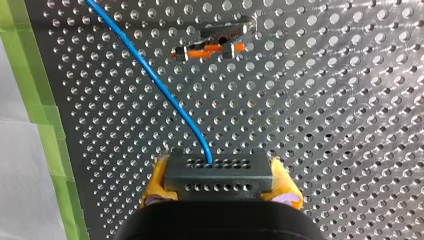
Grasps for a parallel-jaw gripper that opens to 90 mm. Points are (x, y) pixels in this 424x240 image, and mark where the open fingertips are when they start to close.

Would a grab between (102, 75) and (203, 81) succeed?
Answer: No

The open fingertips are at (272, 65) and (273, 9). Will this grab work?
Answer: No

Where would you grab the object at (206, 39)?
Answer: [[216, 15], [221, 69]]

